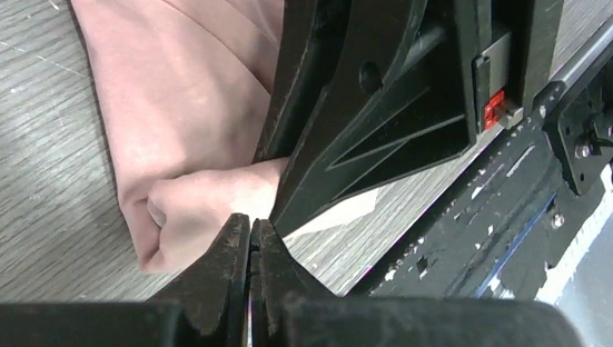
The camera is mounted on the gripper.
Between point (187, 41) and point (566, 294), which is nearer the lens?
point (187, 41)
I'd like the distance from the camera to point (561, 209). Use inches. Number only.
14.5
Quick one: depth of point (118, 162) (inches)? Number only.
6.3
